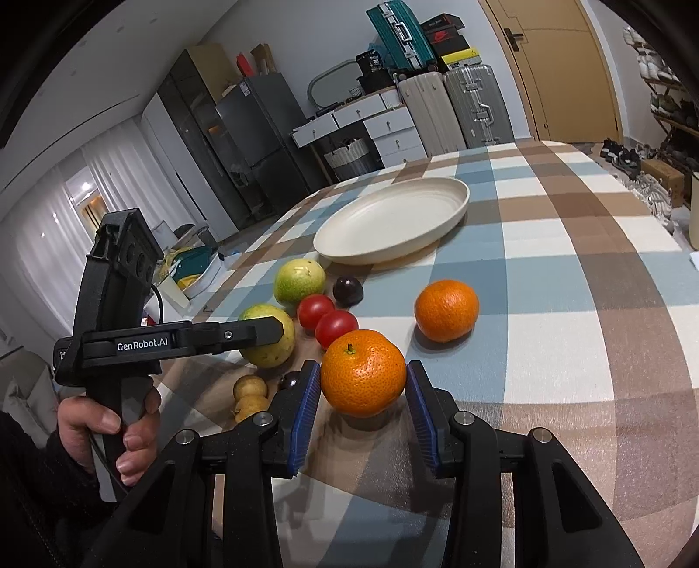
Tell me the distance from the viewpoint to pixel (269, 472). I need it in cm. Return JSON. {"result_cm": 6.5}
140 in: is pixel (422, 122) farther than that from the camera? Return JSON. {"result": false}
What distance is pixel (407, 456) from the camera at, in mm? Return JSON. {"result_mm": 123}
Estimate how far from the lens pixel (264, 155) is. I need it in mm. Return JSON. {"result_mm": 2099}
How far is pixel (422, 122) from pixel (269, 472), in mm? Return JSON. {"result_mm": 2025}
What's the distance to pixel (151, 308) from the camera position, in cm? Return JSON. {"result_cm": 62.0}
